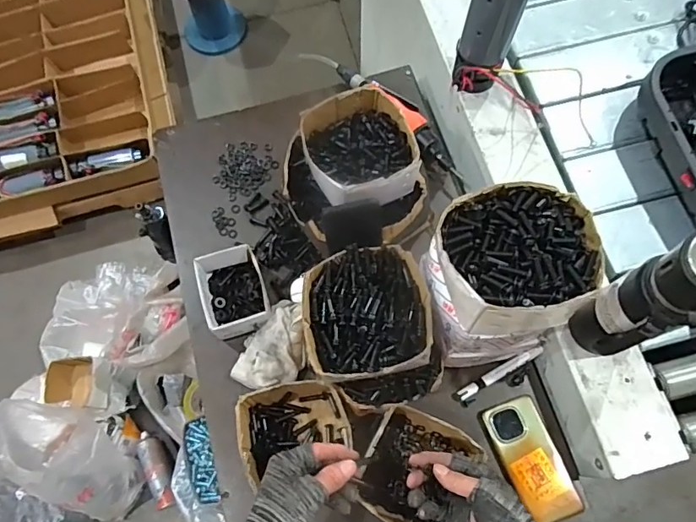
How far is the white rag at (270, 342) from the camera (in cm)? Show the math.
Edge pixels: (300, 305), (248, 389)
Physical size parallel to the image plane ≈ 14.6 cm
Apparent size = √((300 - 248)² + (389 - 305)²) = 99 px
Focal length ≈ 470 px
Distance from the camera = focal length × physical size / apparent size = 470 × 14.6 / 99 = 69.3 cm
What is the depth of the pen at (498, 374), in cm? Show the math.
Edge pixels: (455, 401), (542, 346)
Physical size parallel to the image plane ≈ 14.8 cm
Apparent size = √((542 - 455)² + (401 - 346)²) = 103 px
Distance from the camera = focal length × physical size / apparent size = 470 × 14.8 / 103 = 67.5 cm
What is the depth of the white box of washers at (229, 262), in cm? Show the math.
Edge pixels: (221, 249), (244, 335)
Physical size parallel to the image plane ≈ 13.5 cm
Apparent size = √((244 - 221)² + (335 - 249)²) = 89 px
Distance from the camera = focal length × physical size / apparent size = 470 × 13.5 / 89 = 71.3 cm
